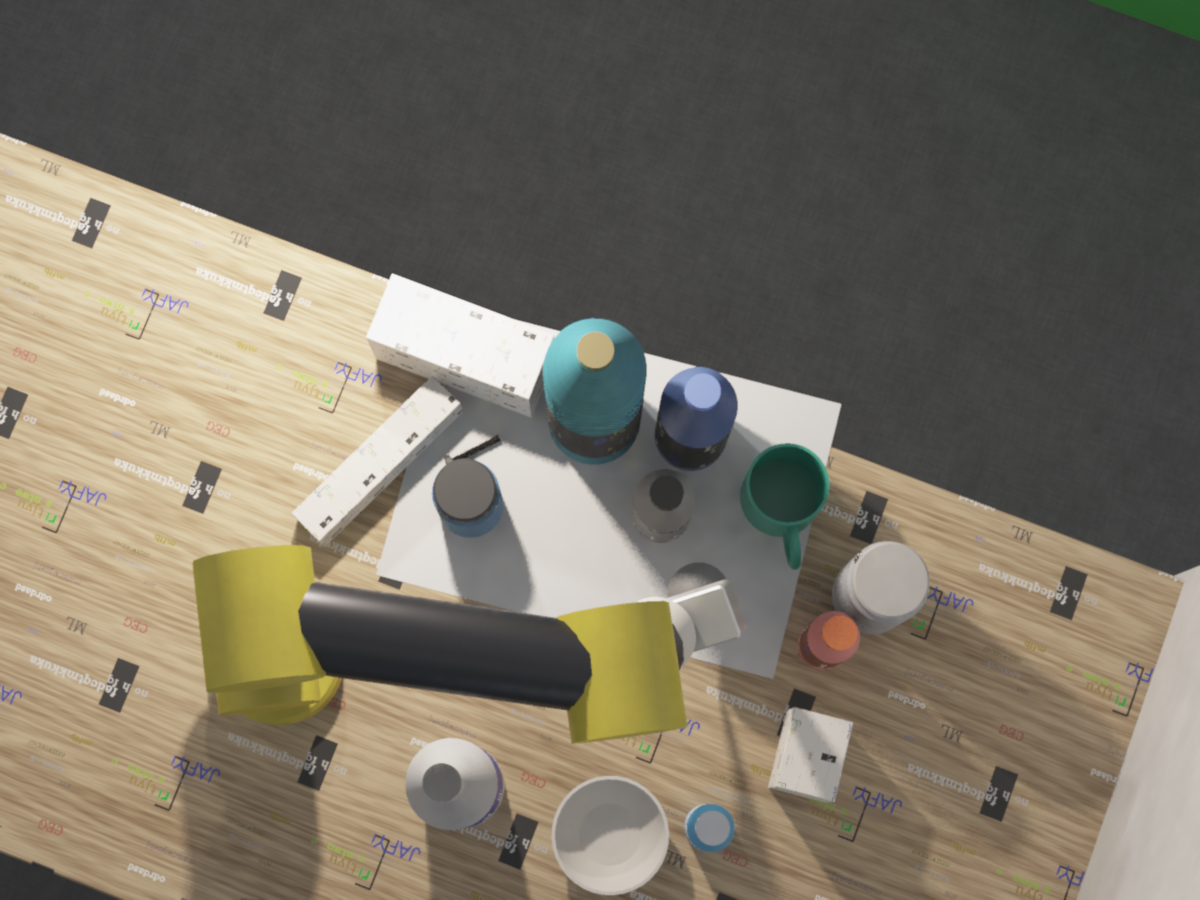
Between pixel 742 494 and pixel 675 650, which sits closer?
pixel 675 650

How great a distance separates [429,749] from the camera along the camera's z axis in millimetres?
1782

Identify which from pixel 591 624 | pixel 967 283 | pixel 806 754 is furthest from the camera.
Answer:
pixel 967 283

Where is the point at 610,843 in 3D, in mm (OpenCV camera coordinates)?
(10, 361, 1960)

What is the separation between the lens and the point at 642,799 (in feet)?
6.40

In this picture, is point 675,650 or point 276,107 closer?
point 675,650

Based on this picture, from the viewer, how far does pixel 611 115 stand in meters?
3.00

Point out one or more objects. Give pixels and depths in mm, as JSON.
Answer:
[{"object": "box", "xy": [378, 461], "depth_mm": 1976}]

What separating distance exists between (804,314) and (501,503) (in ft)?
3.56

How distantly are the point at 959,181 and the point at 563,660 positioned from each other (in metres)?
1.57

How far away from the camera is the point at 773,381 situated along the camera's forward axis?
2941 mm

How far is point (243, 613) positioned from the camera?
1.56 m

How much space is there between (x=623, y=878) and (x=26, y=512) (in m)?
0.66

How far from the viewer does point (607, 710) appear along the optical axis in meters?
1.60

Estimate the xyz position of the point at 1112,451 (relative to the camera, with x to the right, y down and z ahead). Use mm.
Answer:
(702, 2, 2928)

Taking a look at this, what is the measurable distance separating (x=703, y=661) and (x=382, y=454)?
35.5 cm

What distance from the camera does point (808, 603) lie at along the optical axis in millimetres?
2001

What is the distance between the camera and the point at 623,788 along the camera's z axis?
195.1 centimetres
